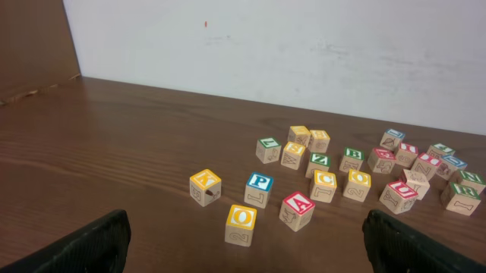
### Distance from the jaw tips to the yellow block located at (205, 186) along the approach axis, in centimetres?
17.5 centimetres

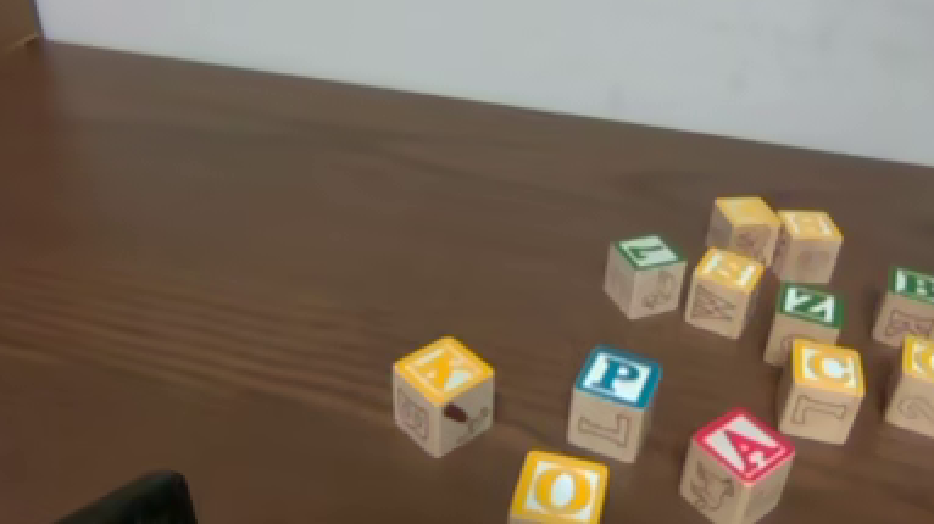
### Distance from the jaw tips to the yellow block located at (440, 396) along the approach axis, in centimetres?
17.4 centimetres

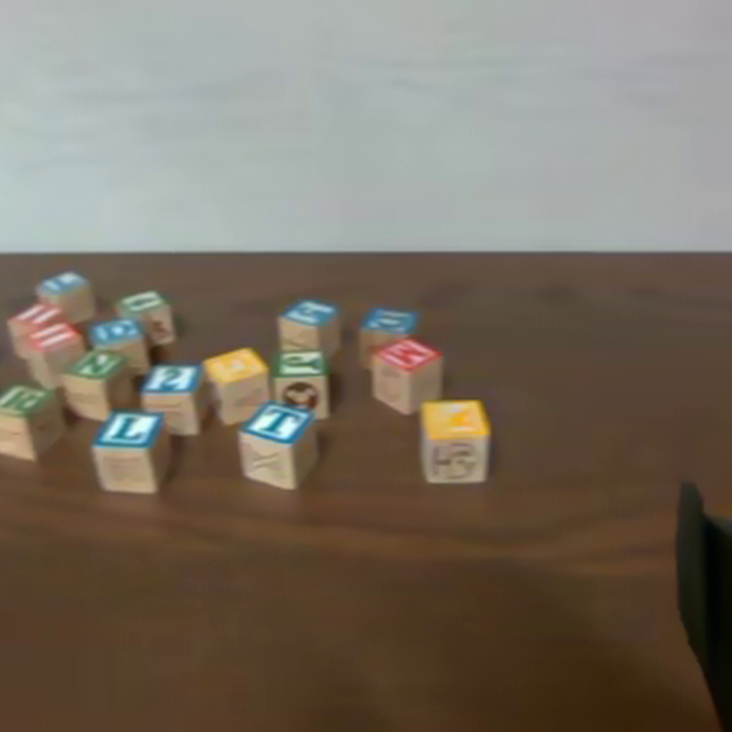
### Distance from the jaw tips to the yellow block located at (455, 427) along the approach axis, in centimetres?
23.3 centimetres

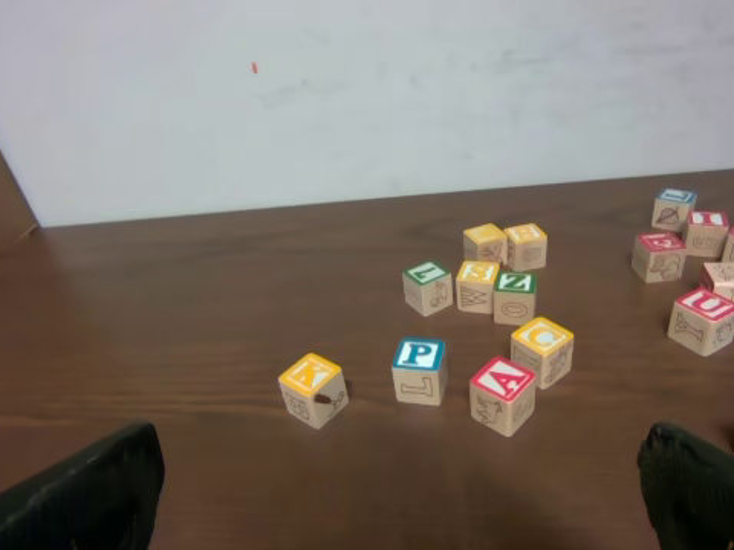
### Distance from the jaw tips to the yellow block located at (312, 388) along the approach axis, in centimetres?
17.1 centimetres

